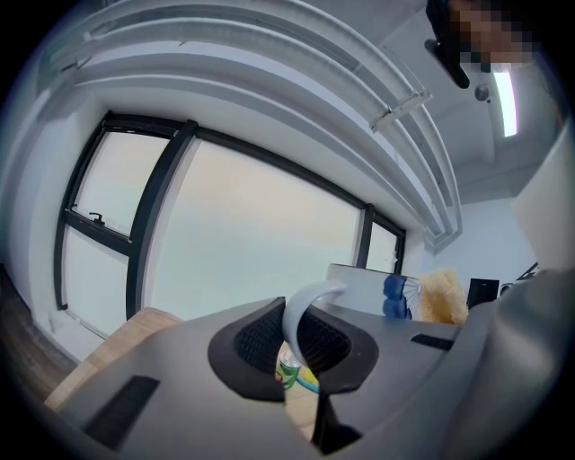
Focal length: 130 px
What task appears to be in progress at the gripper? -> The gripper appears to be grasping or handling a curved white object located between its fingers.
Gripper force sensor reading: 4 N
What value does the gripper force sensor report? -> It reports 4 N.
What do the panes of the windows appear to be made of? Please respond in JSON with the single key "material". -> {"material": "glass"}
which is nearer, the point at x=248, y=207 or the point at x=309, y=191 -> point at x=248, y=207
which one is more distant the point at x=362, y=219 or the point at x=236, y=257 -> point at x=362, y=219
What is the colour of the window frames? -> The window frames are black.
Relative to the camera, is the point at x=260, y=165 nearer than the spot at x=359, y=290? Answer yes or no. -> no
